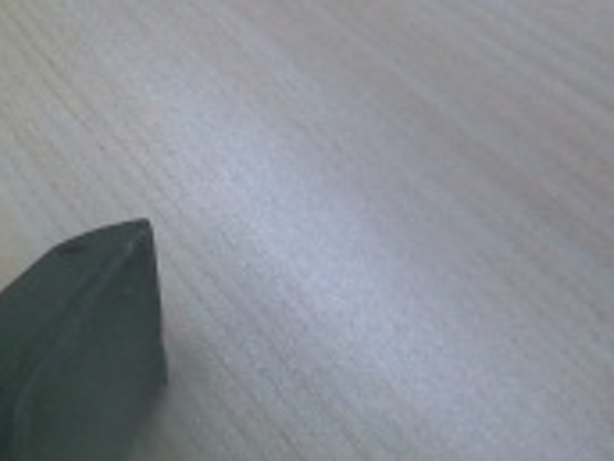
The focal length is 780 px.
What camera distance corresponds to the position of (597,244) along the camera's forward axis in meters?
0.107

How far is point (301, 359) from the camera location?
4.13 inches

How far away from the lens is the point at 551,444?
0.096 m

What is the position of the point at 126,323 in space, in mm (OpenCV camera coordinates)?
(-18, 10, 84)

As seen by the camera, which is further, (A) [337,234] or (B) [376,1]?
(B) [376,1]

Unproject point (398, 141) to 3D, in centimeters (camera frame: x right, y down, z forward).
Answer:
(1.4, -1.4, 12.0)

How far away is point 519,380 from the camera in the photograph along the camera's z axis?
3.93 inches

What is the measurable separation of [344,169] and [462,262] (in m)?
0.023

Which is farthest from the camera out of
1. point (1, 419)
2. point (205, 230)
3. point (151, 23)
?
point (151, 23)

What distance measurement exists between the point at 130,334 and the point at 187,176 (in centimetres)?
4.1

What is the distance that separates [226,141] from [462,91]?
0.038 m

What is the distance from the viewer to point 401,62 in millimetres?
127

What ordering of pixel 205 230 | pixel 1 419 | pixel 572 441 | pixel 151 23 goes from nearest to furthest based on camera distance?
pixel 1 419 → pixel 572 441 → pixel 205 230 → pixel 151 23

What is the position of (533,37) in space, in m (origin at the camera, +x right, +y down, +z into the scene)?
(0.038, -0.032, 0.127)

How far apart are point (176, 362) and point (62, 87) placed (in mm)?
53

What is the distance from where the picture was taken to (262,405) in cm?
10.2

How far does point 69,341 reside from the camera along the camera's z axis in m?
0.072

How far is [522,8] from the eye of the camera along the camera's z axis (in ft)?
0.425

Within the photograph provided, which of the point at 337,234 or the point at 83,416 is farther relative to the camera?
the point at 337,234

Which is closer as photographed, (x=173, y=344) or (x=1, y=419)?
(x=1, y=419)

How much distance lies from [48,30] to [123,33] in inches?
0.52

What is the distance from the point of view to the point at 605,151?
114 mm
